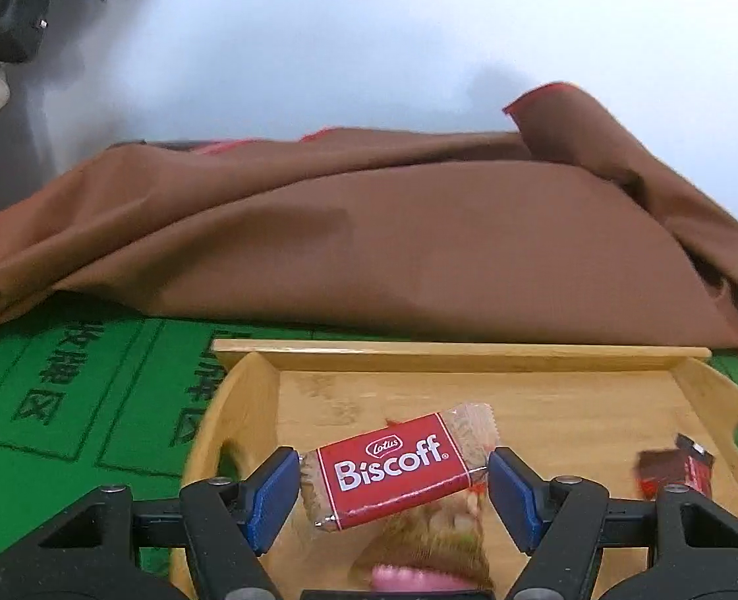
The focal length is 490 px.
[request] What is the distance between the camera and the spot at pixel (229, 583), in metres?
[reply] 0.062 m
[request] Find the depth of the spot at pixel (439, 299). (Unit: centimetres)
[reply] 33.9 cm
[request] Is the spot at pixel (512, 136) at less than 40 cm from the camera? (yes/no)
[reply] No
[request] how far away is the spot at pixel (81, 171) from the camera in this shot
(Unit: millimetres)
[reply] 365 mm
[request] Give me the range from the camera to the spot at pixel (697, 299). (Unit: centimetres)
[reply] 37.5 cm
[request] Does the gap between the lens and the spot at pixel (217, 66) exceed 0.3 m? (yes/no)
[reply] Yes
